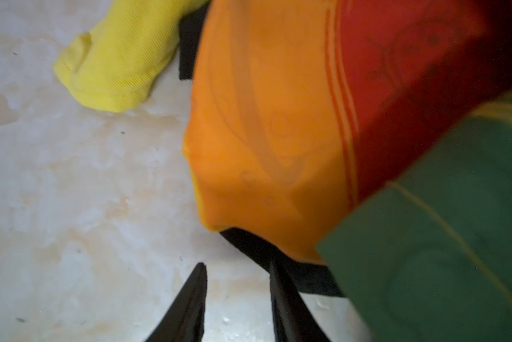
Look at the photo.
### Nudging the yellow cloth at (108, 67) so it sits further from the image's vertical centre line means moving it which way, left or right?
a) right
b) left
b

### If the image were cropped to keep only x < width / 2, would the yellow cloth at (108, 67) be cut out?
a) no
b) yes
a

